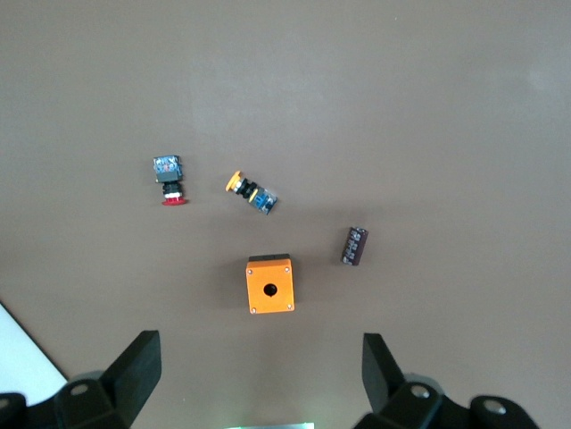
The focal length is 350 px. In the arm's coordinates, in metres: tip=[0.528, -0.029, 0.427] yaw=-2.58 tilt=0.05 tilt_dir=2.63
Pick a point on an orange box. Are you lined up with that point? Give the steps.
Orange box: pixel (268, 272)
Spot straight below the gripper: (273, 211)
Offset right in the picture ≈ -0.009 m
Offset up in the picture ≈ -0.089 m
Picture right, in the arm's axes = (cos(yaw), sin(yaw)) = (cos(-2.58), sin(-2.58)) = (-0.846, -0.533)
Picture up, in the arm's axes = (-sin(yaw), cos(yaw)) = (0.533, -0.846)
Move = offset right × picture right + offset up × picture up = -0.009 × (-0.846, -0.533) + (-0.089) × (0.533, -0.846) = (-0.040, 0.080) m
New position = tip + move = (0.528, -0.029) + (-0.040, 0.080) = (0.488, 0.051) m
Distance to move = √((-0.040)² + 0.080²) = 0.089 m
Lined up (within 0.02 m)? 0.089 ≥ 0.02, so no
